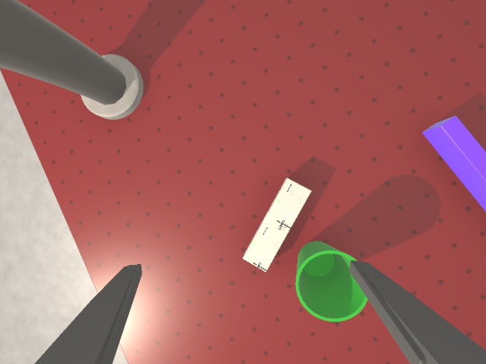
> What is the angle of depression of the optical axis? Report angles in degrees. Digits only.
85
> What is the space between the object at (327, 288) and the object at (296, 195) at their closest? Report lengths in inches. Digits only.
1.0
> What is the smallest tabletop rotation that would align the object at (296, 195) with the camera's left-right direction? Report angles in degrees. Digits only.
61
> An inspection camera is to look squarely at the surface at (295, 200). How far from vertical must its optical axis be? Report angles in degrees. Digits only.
0
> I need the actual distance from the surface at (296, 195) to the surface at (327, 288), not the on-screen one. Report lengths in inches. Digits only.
4.5
